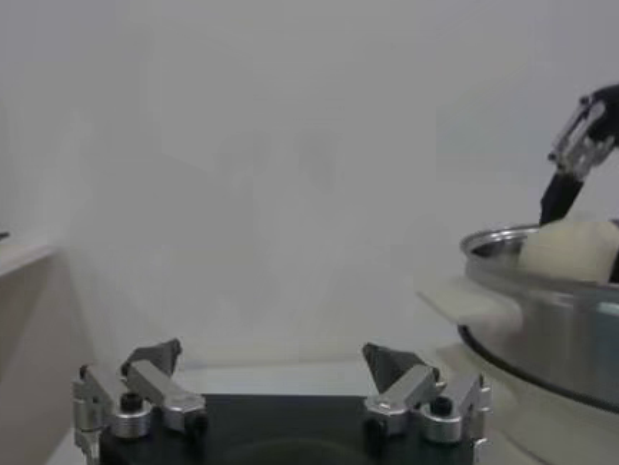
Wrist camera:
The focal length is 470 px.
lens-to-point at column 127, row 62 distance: 63.0 cm.
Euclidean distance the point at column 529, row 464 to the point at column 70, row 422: 64.8 cm.
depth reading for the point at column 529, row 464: 35.1 cm.
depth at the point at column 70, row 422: 69.7 cm.
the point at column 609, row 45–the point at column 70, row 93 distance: 74.7 cm.
